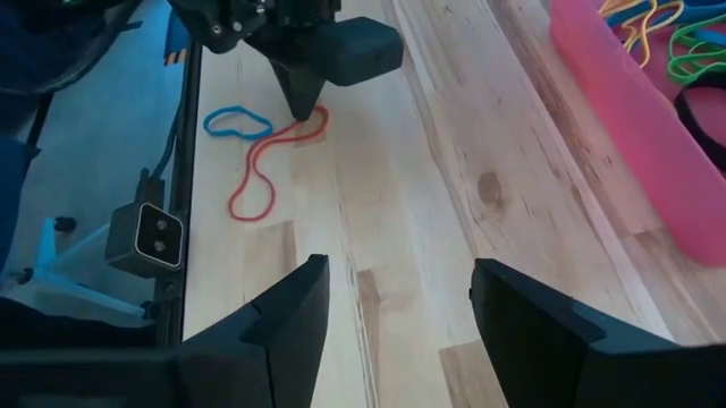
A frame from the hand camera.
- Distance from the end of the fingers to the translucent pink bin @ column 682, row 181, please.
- Approximately 19.1 cm.
